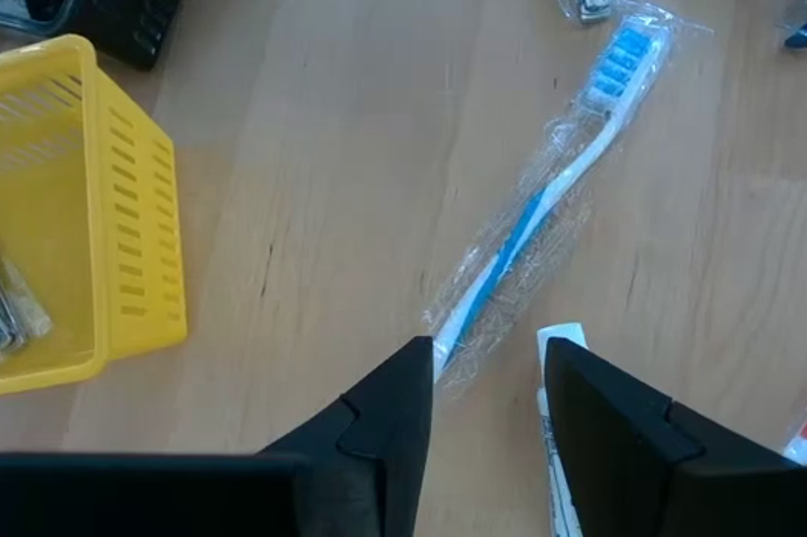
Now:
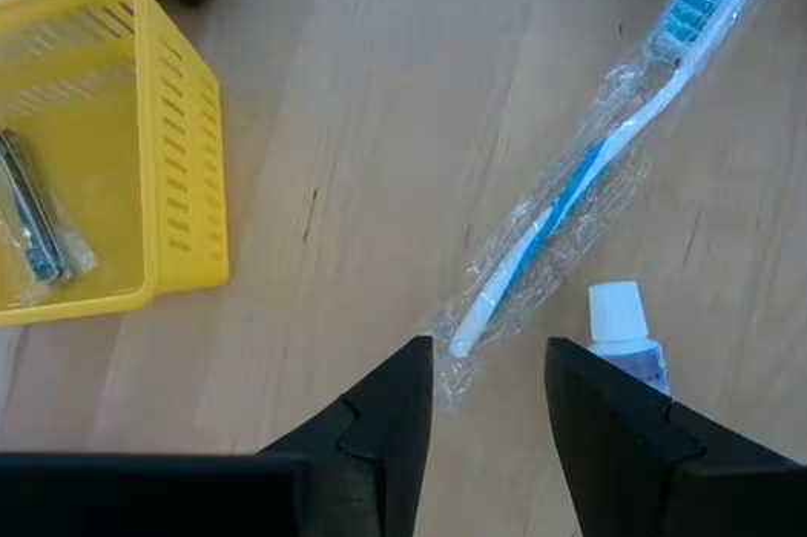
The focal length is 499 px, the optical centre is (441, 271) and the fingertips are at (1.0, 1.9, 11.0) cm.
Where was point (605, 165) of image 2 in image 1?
[546, 214]
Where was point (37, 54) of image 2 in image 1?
out of view
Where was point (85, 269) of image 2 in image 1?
[39, 333]
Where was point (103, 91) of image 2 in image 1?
[53, 158]
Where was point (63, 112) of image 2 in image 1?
[15, 177]
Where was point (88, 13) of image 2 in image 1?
[37, 85]
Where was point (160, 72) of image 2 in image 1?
[109, 142]
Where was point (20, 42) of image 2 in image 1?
out of view
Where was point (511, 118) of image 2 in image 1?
[456, 172]
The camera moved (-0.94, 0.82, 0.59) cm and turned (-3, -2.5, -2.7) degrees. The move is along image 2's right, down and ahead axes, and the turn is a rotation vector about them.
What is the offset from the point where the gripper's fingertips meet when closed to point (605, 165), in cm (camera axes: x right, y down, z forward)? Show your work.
Same point in image 1: (546, 214)
Lens distortion: small
Corrected for the turn = (546, 214) rotated by (3, 2.5, 2.7) degrees = (573, 192)
Parallax in x = 573 − 605 = -32 px
Pixels from centre = 573 − 441 = 132 px
Depth = (focal length × move right − pixels from centre × move ahead) ÷ parallax = (499 × (-0.94) − 132 × 0.59) ÷ (-32) = (-469.06 − 77.88) ÷ (-32) = -546.94 ÷ (-32) = 17.1 cm
Right of the camera = (x − centre x) × depth ÷ focal length = (605 − 441) × 17.1 ÷ 499 = 5.6 cm
Down from the camera = (y − centre y) × depth ÷ focal length = (165 − 271) × 17.1 ÷ 499 = -3.6 cm
From the fingertips = (right, down, depth) − fingertips = (5.6, -3.6, 17.1) − (1.0, 1.9, 11.0) = (4.6, -5.5, 6.1) cm
Between the fingers? no
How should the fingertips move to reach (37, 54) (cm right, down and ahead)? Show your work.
Same point in image 1: out of view, so can't triangulate
Depth ≈ 18.7 cm
Right of the camera ≈ -15.4 cm
Down from the camera ≈ -8.3 cm
From the fingertips = (right, down, depth) − fingertips = (-15.4, -8.3, 18.7) − (1.0, 1.9, 11.0) = (-16.4, -10.2, 7.7) cm
Between the fingers? no
